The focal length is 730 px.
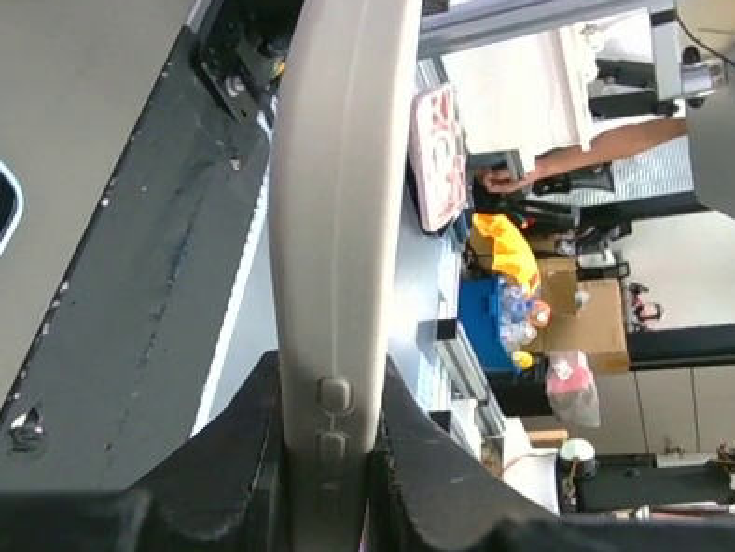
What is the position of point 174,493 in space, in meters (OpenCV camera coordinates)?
(-0.021, 0.023, 0.077)

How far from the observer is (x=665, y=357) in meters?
4.359

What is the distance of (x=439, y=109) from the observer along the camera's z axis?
2.671 feet

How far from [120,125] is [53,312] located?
11.4cm

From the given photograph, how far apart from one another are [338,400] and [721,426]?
16.003 ft

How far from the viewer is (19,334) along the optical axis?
0.298m

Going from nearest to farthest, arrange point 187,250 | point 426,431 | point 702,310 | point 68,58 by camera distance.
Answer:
point 426,431
point 68,58
point 187,250
point 702,310

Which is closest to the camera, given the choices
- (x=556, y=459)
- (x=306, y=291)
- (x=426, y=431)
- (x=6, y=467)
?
(x=306, y=291)

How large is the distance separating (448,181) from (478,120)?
30.2cm

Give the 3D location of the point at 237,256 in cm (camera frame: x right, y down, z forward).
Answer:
(-8.4, -1.3, 46.8)

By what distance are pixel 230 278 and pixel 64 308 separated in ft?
0.466

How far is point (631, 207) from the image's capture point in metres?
5.351

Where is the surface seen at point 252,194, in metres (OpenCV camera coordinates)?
(-0.079, -0.055, 0.495)

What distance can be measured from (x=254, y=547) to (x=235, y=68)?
1.496 feet

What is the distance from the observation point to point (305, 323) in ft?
0.240

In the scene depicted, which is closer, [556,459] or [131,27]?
[131,27]

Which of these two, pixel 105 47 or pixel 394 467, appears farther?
pixel 105 47

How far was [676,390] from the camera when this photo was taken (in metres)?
4.392

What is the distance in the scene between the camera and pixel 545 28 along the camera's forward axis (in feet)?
2.706

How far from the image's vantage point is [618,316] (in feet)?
13.712

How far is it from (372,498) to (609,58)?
1449 mm

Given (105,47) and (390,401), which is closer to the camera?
(390,401)

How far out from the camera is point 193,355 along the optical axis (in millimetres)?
408
